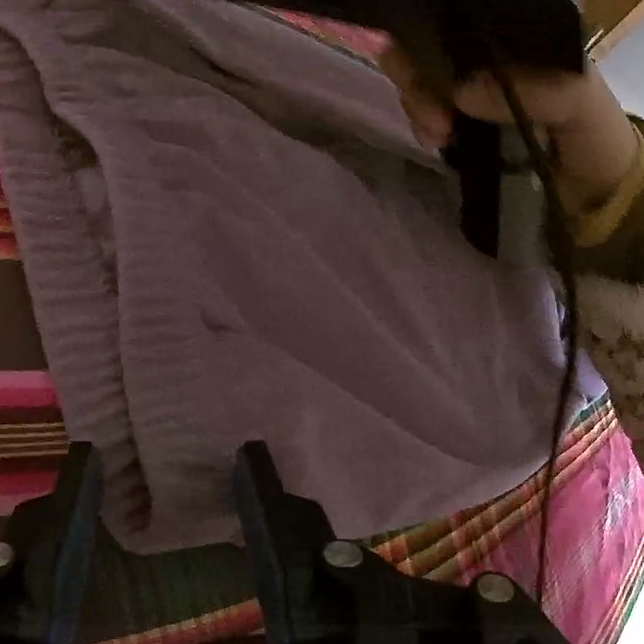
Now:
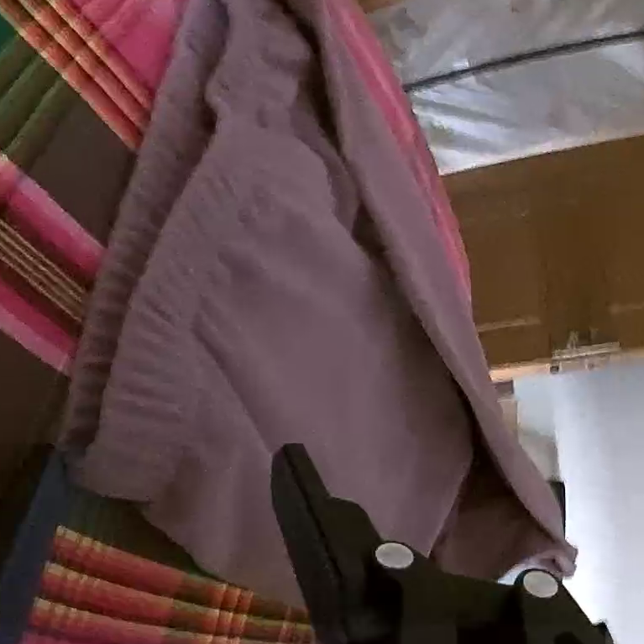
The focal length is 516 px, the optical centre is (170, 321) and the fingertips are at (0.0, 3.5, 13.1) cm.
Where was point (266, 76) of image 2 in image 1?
[87, 56]
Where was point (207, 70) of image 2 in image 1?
[39, 97]
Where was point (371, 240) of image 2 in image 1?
[311, 127]
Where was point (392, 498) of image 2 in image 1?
[491, 343]
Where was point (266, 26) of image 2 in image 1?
[52, 15]
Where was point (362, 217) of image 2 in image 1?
[287, 110]
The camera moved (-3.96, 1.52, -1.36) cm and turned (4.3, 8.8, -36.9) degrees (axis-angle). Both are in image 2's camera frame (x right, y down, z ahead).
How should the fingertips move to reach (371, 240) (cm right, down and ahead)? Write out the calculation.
Match in image 1: (311, 127)
Lens distortion: large, but it mostly cancels out here
With the camera's turn undone = (311, 127) rotated by (-4.3, -8.8, 36.9) degrees = (302, 266)
Parallax in x = 302 − 371 = -69 px
Pixels from centre = 302 − 170 = 132 px
Depth = (focal length × move right − pixels from centre × move ahead) / parallax = (516 × (-3.96) − 132 × (-1.36)) / (-69) = (-2043.36 − (-179.52)) / (-69) = -1863.84 / (-69) = 27.0 cm
Right of the camera ≈ 11.2 cm
Down from the camera ≈ -4.5 cm
Offset = (right, down, depth) − fingertips = (11.2, -4.5, 27.0) − (0.0, 3.5, 13.1) = (11.2, -8.0, 13.9) cm
Between the fingers? no
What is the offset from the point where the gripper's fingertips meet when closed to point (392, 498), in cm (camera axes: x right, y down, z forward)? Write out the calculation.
Match in image 1: (491, 343)
Lens distortion: too large to triangulate
Estimated depth ≈ 27.3 cm
Right of the camera ≈ 13.2 cm
Down from the camera ≈ 10.5 cm
Offset = (right, down, depth) − fingertips = (13.2, 10.5, 27.3) − (0.0, 3.5, 13.1) = (13.2, 7.0, 14.2) cm
Between the fingers? no
